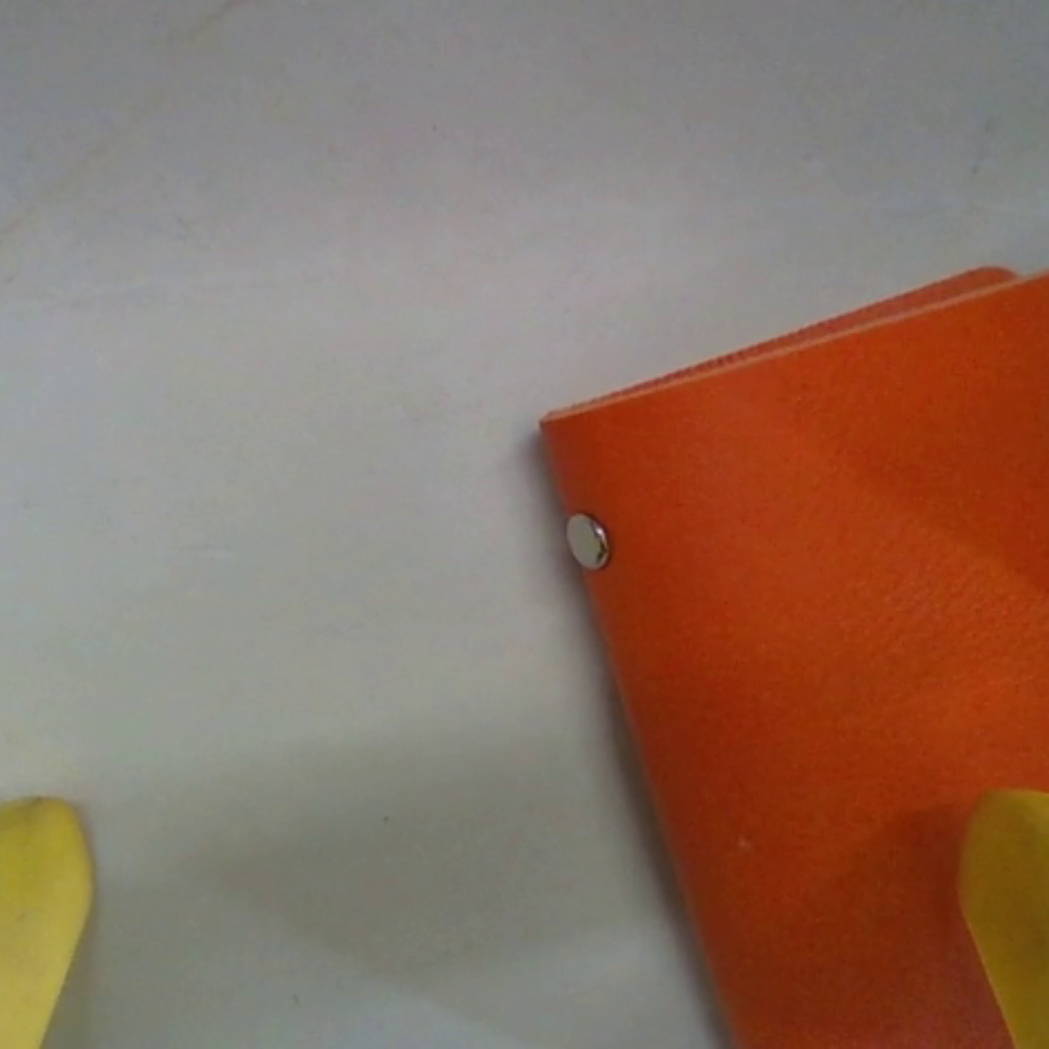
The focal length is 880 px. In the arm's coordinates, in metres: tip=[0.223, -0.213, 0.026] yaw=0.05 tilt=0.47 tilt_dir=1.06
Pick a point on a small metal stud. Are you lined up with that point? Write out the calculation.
Small metal stud: at (585, 536)
Where the gripper would land: (496, 801)
Error right in the picture ≈ 0.009 m
Error up in the picture ≈ 0.032 m
Picture right, in the arm's axes = (cos(yaw), sin(yaw)) = (cos(0.05), sin(0.05)) = (0.999, 0.050)
Picture up, in the arm's axes = (-sin(yaw), cos(yaw)) = (-0.050, 0.999)
Move = error right × picture right + error up × picture up = 0.009 × (0.999, 0.050) + 0.032 × (-0.050, 0.999) = (0.007, 0.032) m
Goal = tip + move = (0.223, -0.213) + (0.007, 0.032) = (0.230, -0.181) m
Distance to move = √(0.007² + 0.032²) = 0.033 m
Lined up (within 0.02 m)? 0.033 ≥ 0.02, so no
